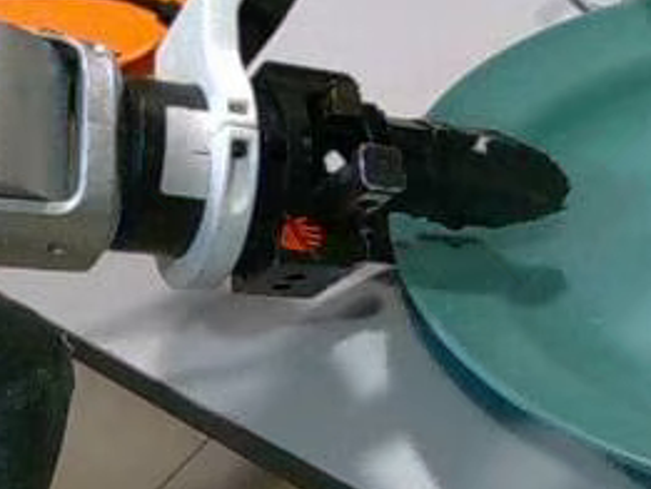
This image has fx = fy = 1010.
What distance separates the spot at pixel [6, 243] from the camera? Answer: roughly 24.7 cm
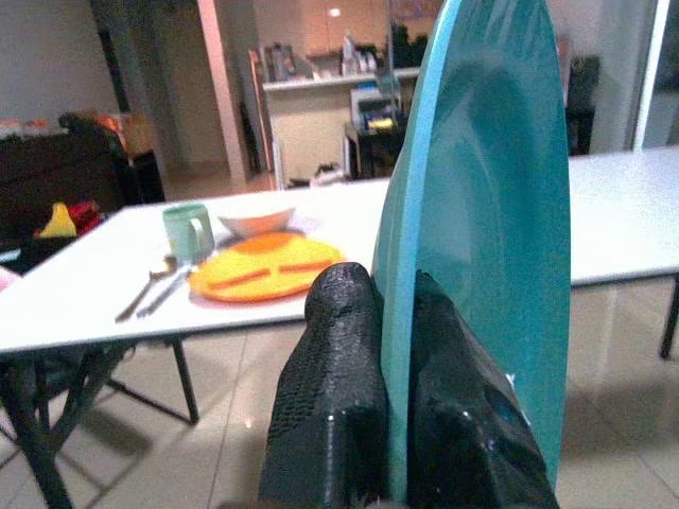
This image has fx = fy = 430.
What distance separates the spot at pixel [429, 115] from the camera? Answer: roughly 6.9 cm
